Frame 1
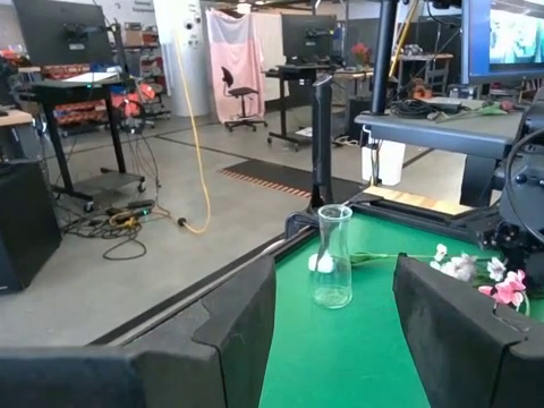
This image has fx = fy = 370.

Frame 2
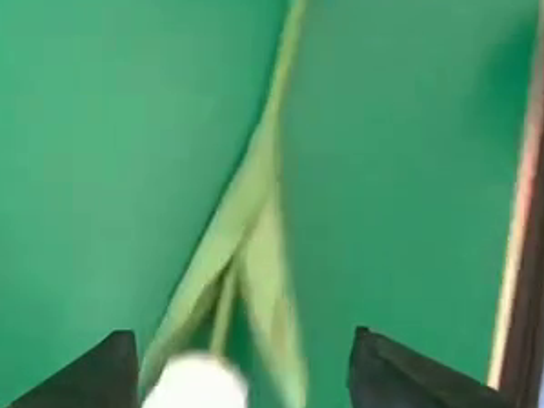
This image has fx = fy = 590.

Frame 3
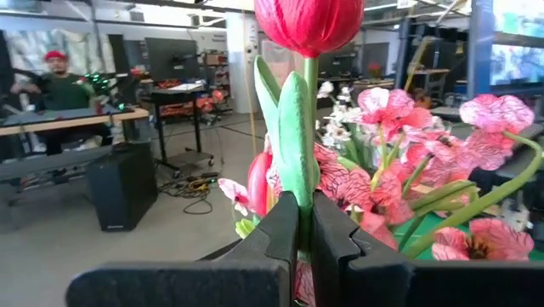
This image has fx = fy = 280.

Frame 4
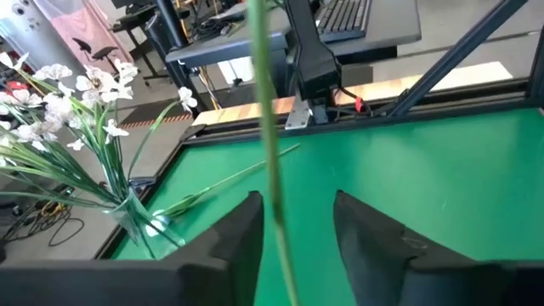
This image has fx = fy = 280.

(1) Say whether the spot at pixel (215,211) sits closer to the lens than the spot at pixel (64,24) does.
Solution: Yep.
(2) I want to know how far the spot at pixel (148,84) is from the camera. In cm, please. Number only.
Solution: 405.3
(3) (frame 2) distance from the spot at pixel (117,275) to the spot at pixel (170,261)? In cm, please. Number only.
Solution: 1.9
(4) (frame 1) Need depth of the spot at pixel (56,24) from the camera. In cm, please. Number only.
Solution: 264.4
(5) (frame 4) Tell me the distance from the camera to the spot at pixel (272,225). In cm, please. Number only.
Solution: 43.0
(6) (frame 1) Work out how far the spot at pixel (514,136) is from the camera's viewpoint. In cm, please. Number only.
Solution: 83.7
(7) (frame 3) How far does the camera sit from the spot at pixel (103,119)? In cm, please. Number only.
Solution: 236.1
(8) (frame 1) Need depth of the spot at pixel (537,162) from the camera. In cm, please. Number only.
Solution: 38.5
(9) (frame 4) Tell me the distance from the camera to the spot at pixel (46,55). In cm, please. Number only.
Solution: 447.5
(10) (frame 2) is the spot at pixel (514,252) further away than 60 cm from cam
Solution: Nope.
